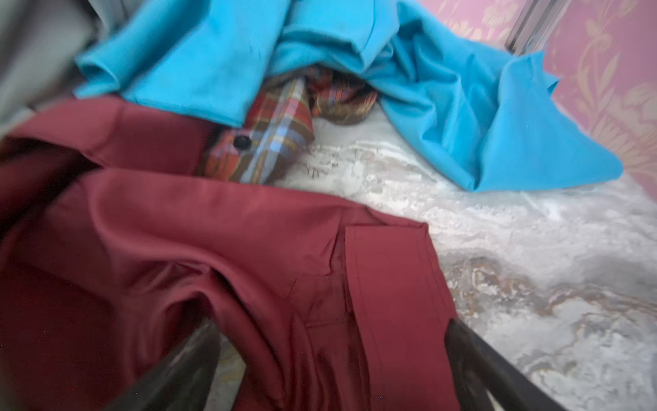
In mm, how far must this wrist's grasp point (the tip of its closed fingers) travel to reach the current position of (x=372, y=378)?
36

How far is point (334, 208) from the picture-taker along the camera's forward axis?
155 millimetres

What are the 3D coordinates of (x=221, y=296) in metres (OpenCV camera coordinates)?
(-0.049, 0.040, 0.103)

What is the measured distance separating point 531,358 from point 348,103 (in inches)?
9.27

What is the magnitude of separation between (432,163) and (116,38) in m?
0.234

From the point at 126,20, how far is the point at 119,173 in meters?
0.099

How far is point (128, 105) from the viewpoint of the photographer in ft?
0.388

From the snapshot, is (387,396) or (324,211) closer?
(387,396)

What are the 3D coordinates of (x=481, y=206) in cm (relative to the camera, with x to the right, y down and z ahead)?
(12.3, 0.5, 18.7)

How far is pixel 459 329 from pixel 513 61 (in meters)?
0.253

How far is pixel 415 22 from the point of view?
22.1cm

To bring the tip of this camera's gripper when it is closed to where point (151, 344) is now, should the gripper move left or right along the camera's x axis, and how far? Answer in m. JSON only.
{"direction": "left", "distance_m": 0.079}

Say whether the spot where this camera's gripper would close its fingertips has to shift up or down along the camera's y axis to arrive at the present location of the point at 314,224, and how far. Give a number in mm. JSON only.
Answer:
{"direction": "up", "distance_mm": 36}

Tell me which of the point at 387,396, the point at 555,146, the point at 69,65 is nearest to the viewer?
the point at 387,396

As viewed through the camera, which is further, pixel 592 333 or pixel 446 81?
pixel 446 81

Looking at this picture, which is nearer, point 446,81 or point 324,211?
point 324,211

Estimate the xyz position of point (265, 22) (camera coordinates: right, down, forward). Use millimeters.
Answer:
(-41, -107, 148)

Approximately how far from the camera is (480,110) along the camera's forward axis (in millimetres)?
224

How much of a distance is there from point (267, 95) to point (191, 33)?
0.059m

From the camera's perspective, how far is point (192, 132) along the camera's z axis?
143mm

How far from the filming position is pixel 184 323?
108 millimetres

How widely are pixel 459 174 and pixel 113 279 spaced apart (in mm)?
223

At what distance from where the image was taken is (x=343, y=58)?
17.7cm

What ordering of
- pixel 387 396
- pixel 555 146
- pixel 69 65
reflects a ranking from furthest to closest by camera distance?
pixel 555 146, pixel 69 65, pixel 387 396

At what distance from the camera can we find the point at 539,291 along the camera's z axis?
0.493 feet

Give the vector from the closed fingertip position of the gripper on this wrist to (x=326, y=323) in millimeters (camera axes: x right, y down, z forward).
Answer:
(-1, 20, 46)

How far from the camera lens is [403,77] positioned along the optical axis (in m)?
0.251
